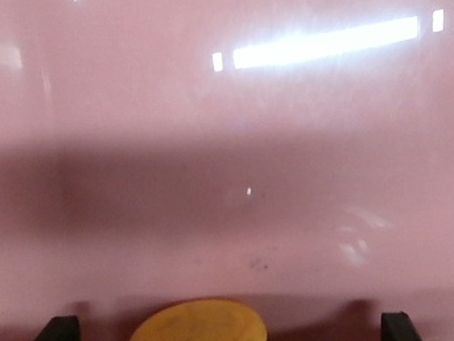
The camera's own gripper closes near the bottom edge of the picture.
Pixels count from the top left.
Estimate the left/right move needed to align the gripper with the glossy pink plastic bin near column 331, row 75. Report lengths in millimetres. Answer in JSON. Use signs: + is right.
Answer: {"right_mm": 31}
